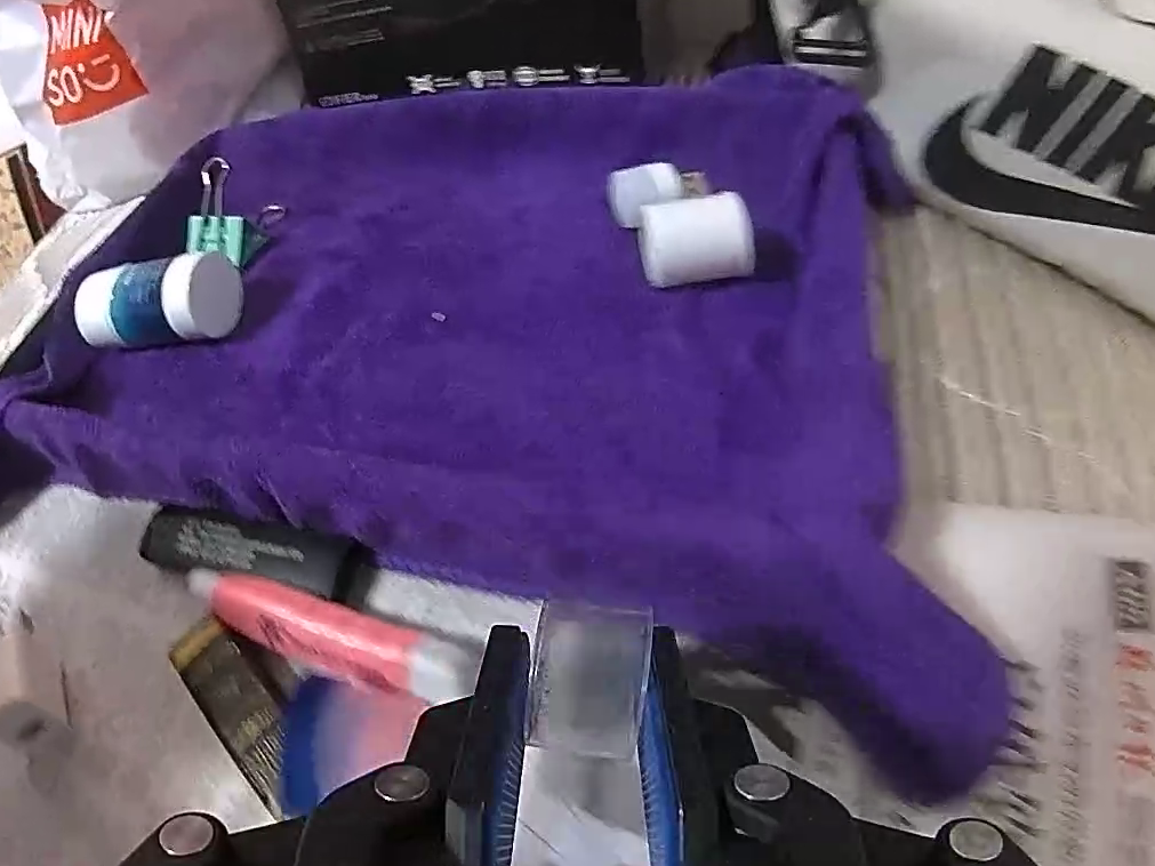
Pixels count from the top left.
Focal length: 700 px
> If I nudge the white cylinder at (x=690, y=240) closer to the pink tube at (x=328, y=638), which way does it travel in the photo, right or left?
Left.
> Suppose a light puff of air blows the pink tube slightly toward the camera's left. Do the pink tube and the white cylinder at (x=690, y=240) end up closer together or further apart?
Further apart.
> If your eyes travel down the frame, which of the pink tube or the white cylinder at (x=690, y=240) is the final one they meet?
The pink tube.
